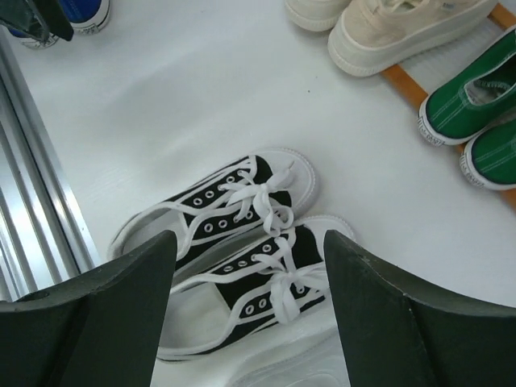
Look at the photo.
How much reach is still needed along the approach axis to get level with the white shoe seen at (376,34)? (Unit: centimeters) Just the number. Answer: 27.3
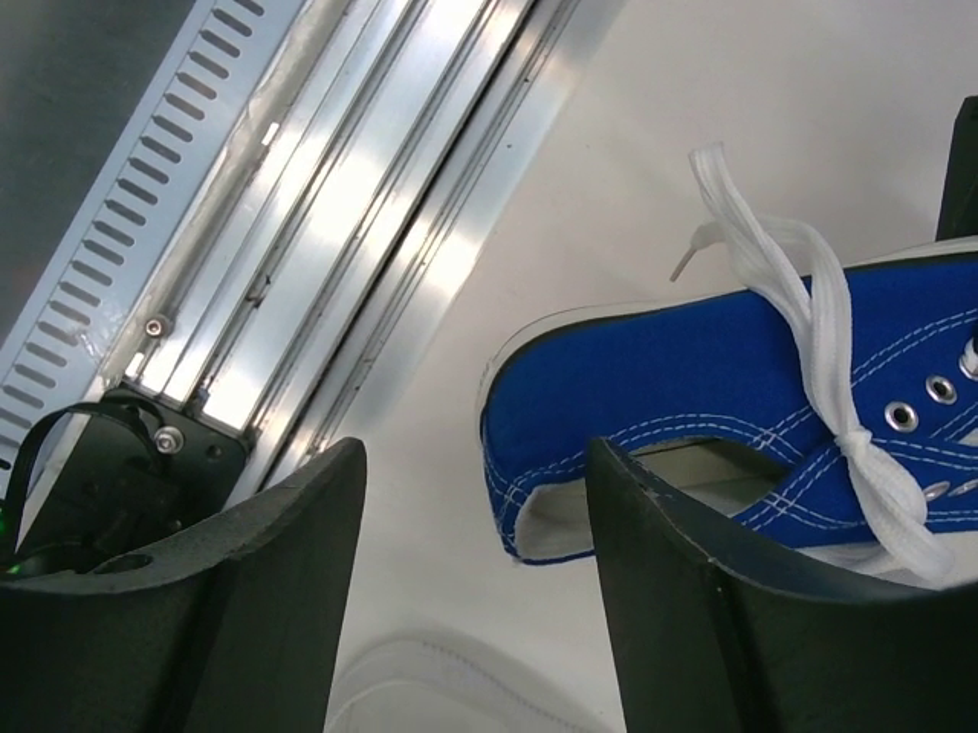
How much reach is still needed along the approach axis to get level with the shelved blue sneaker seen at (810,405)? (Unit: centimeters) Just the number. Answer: 1.6
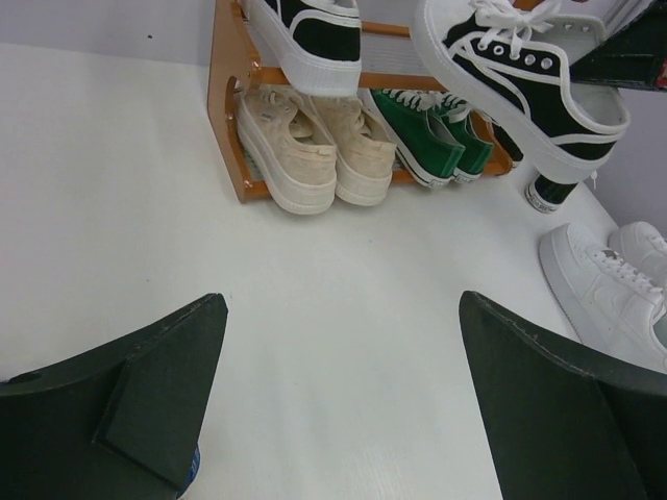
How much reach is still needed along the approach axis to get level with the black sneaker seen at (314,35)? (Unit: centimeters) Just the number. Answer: 32.3
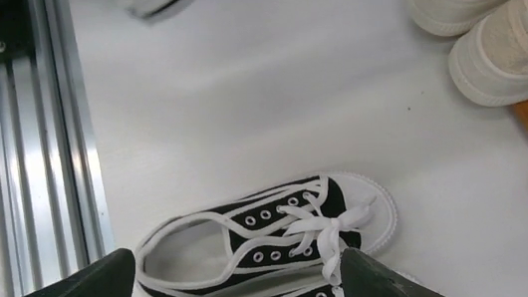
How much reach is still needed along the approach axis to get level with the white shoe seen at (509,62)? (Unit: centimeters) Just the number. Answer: 22.3
